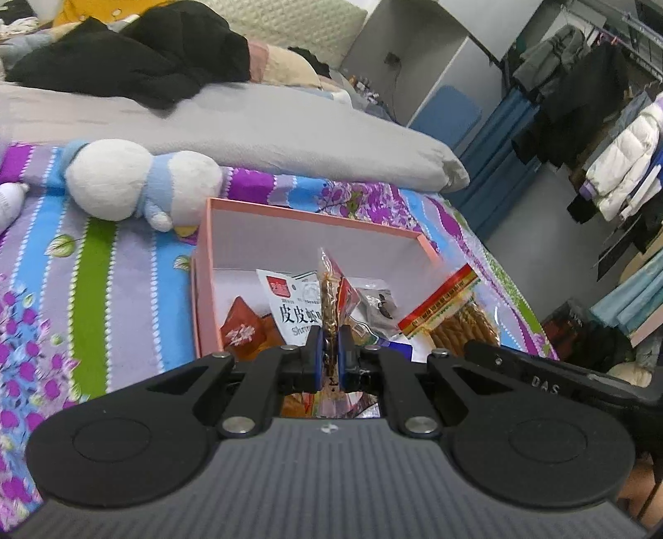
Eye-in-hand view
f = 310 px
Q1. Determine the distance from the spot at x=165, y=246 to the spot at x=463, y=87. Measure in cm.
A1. Around 212.1 cm, point to point.

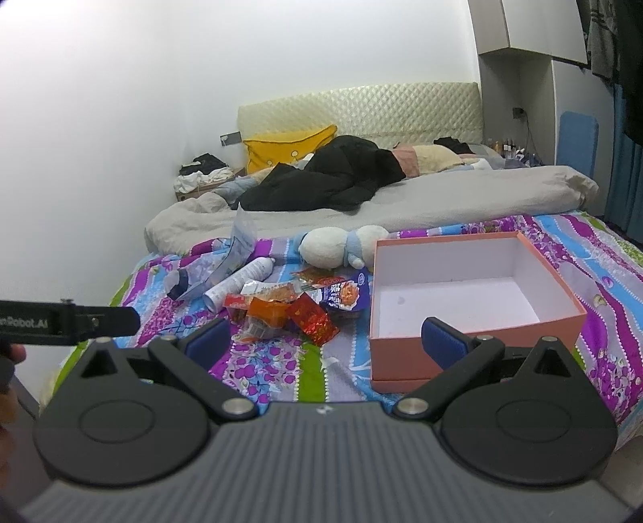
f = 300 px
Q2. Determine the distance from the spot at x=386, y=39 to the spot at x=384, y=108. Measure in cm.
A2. Around 56.1 cm, point to point.

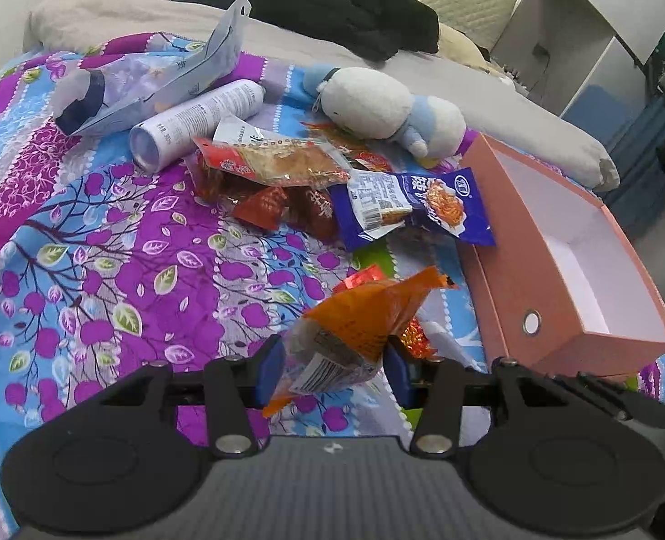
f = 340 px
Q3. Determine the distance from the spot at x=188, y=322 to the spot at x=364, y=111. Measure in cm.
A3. Around 35.8 cm, point to point.

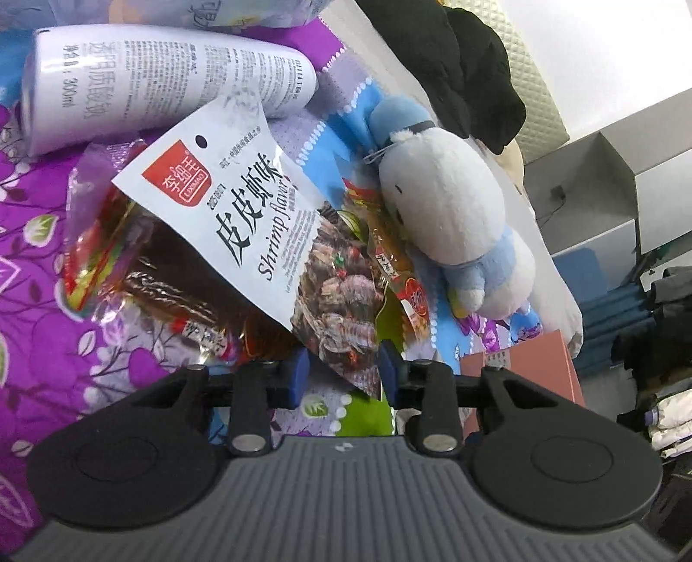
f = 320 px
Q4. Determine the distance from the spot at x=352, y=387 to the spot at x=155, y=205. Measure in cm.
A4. Around 15.4 cm, point to point.

